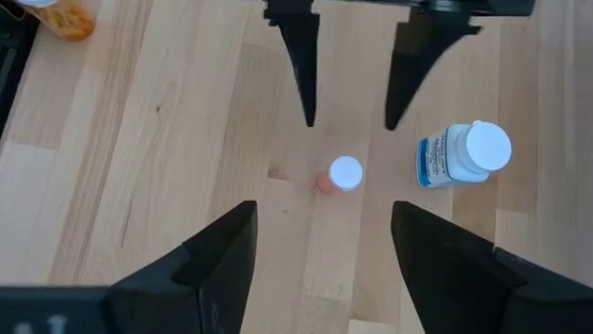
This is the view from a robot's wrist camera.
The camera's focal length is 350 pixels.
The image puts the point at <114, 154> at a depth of 306 mm.
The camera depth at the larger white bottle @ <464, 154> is 274 mm.
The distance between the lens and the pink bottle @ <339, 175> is 273 mm.
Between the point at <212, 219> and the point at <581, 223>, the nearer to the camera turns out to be the point at <212, 219>.
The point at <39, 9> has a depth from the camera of 259 mm.
